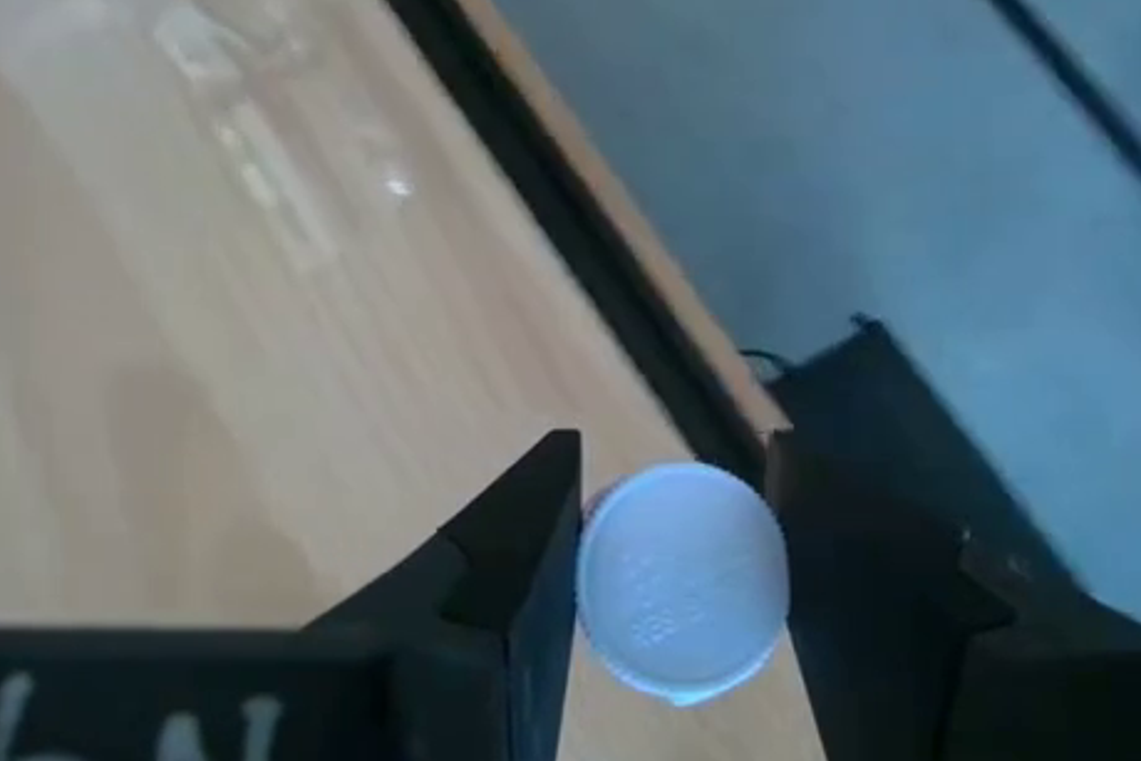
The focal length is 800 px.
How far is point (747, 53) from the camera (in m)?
1.363
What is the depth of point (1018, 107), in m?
1.449
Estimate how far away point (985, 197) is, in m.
1.374
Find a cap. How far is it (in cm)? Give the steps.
Pixel: (685, 586)
Opposite edges: (683, 462), (683, 707)
Apparent size = 707 - 462 = 245 px
True size: about 2.8 cm
Distance = focal length * true size / apparent size = 800 * 2.8 / 245 = 9.1 cm
